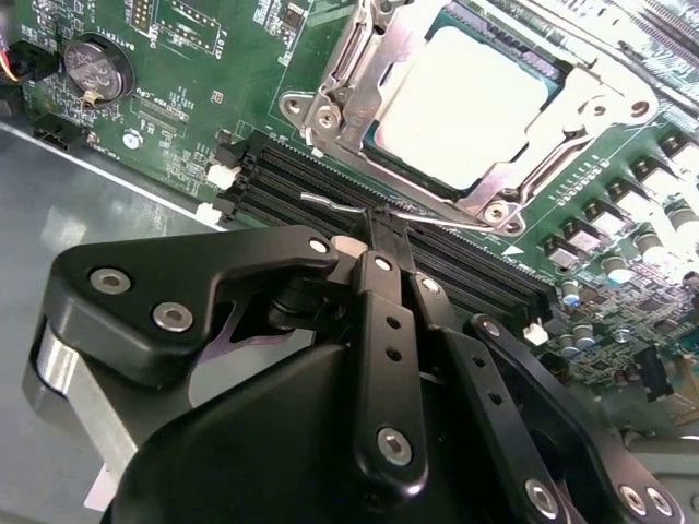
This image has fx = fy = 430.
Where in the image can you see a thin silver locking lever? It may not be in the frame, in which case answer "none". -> x=328, y=203
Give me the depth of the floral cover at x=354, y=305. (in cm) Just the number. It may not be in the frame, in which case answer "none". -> none
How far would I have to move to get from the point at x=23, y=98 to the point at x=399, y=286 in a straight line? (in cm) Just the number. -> 16.4
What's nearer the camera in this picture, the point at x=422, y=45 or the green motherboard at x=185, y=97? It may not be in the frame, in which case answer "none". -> point at x=422, y=45
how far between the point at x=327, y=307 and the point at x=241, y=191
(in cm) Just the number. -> 7.1
